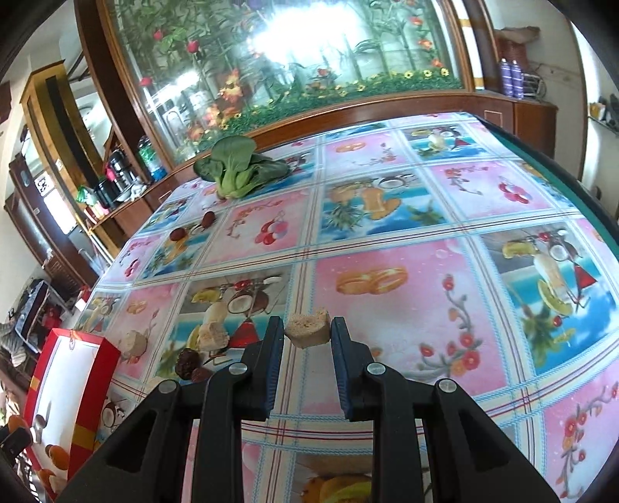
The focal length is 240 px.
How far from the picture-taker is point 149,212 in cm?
122.6

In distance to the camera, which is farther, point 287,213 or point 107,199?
point 107,199

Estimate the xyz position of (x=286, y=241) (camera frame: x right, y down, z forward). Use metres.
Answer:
(-0.021, -0.020, 0.238)

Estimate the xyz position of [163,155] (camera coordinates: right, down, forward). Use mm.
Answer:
(-866, -642, 1151)

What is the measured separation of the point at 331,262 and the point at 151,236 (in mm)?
399

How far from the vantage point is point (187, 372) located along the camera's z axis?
5.83 inches

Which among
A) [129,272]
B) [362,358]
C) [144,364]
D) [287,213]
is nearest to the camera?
[362,358]

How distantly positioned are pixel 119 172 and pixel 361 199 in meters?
1.864

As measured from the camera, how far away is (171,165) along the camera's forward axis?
3.955 feet

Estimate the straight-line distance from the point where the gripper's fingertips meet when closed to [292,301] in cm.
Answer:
5.3

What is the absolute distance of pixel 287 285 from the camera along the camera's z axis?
7.64 inches

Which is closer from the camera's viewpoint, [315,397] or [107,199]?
[315,397]

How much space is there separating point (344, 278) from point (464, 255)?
98mm

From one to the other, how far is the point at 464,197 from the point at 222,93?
1260 mm

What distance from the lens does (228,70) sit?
0.878 metres

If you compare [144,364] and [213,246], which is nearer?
[144,364]

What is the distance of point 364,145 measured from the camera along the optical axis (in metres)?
0.363

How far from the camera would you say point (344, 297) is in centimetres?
16.8

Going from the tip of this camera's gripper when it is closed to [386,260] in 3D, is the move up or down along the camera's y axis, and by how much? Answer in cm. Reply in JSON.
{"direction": "up", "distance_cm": 3.7}

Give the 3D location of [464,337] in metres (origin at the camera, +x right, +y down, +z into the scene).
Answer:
(0.095, 0.046, 0.115)

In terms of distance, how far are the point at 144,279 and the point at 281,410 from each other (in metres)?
0.289

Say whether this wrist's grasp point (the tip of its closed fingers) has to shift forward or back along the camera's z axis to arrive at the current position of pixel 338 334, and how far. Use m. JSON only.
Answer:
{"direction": "back", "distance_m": 0.028}

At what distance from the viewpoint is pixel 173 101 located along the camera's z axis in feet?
3.198

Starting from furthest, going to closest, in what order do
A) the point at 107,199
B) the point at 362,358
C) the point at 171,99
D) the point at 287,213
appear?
the point at 107,199
the point at 171,99
the point at 287,213
the point at 362,358

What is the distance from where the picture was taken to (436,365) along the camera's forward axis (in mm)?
111

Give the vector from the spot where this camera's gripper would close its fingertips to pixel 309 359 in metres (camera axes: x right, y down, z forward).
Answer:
(0.000, 0.025, 0.012)

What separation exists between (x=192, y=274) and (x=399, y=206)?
0.240 m
